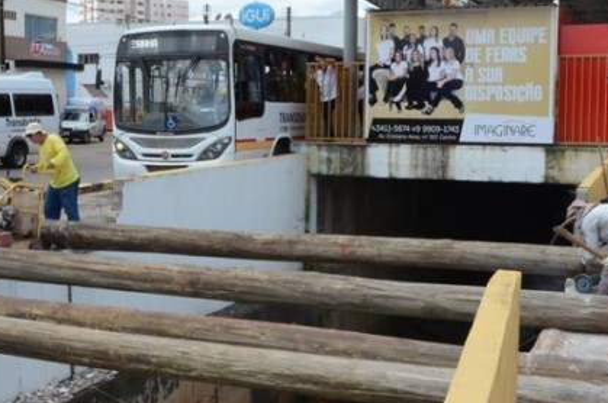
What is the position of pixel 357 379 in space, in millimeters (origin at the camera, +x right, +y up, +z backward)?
(290, -968, -4767)

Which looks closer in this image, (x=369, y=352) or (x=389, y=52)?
(x=369, y=352)

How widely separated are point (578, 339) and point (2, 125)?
19.1m

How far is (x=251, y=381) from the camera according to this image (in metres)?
5.00

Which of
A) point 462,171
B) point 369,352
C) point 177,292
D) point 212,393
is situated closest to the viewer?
point 369,352

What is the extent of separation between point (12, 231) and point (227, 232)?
7.13ft

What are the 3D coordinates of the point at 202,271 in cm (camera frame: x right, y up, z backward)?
(-80, -55, -682)

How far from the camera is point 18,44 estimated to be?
3960 centimetres

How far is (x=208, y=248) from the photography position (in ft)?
25.5

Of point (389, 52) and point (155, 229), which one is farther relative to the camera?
point (389, 52)

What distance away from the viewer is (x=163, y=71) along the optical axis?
1505cm

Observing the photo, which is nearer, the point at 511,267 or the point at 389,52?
the point at 511,267

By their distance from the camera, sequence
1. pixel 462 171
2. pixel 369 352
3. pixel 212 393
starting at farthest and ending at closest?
pixel 462 171
pixel 212 393
pixel 369 352

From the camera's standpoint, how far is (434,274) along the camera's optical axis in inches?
693

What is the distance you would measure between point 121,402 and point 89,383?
43cm

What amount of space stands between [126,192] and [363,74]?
7.34 meters

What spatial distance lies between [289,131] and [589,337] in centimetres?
1091

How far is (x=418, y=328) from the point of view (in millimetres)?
16128

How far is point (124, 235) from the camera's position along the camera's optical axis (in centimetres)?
810

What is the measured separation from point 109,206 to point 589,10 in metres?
16.1

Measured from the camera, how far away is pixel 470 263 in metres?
7.30

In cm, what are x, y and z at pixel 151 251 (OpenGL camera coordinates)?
(-142, -47, -803)

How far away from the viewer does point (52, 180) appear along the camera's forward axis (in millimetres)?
9889
